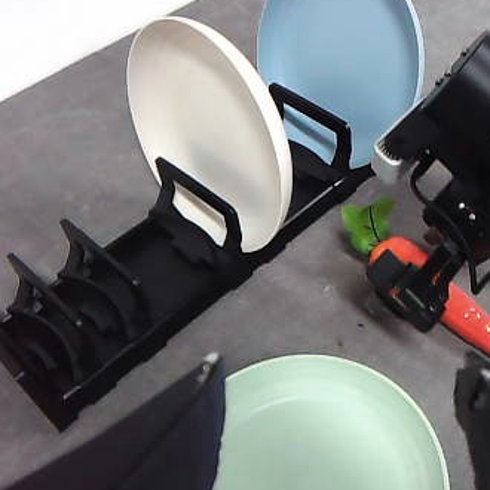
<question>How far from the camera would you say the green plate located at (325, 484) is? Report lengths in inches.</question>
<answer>18.4 in</answer>
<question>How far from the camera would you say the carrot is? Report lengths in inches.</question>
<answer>20.9 in</answer>
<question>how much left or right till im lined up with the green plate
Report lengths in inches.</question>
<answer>Left by 0.5 in</answer>
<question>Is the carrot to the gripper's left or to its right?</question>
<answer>Right</answer>
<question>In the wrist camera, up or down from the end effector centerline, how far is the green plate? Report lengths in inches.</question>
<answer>Down by 9.9 in</answer>
